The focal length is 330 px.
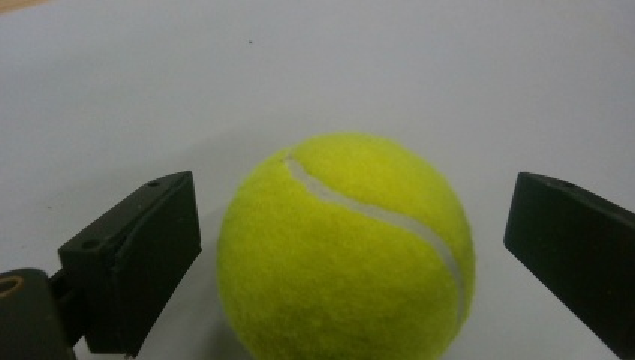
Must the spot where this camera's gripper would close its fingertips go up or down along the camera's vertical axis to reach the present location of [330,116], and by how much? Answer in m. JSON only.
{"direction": "up", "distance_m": 0.031}

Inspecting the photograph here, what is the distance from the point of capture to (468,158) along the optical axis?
156 millimetres

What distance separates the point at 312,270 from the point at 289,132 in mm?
84

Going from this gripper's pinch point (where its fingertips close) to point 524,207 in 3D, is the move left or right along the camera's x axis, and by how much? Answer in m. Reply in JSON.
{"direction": "right", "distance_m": 0.048}

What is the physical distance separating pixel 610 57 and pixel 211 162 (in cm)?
25.5

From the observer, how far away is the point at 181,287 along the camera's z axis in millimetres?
109

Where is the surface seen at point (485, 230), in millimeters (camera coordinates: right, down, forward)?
(75, 22, 144)

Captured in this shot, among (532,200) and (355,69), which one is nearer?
(532,200)

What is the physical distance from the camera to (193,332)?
0.347 feet

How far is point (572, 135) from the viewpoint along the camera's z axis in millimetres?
177

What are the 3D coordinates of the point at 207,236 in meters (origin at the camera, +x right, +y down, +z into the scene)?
(-0.040, 0.020, 0.117)

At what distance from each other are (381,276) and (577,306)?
5.2 cm

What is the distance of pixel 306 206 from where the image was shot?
6.8cm

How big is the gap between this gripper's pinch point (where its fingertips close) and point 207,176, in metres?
0.054

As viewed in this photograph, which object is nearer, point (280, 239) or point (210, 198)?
point (280, 239)

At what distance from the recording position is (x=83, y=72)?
0.127 m

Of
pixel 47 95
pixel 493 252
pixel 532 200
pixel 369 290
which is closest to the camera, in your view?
pixel 369 290

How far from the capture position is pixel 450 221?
7.0 centimetres

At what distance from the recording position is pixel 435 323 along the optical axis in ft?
0.216

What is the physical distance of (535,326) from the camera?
0.134 m

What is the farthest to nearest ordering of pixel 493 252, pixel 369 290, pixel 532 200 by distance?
pixel 493 252, pixel 532 200, pixel 369 290

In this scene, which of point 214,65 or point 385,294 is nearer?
point 385,294

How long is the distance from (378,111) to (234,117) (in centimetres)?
6.6

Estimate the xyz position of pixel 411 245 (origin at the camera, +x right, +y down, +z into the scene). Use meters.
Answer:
(0.018, 0.013, 0.064)

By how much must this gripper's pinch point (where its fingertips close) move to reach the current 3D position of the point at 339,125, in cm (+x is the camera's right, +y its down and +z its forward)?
(0.0, -2.6, 3.4)

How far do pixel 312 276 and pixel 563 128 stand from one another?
184mm

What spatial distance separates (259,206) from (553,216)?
73 mm
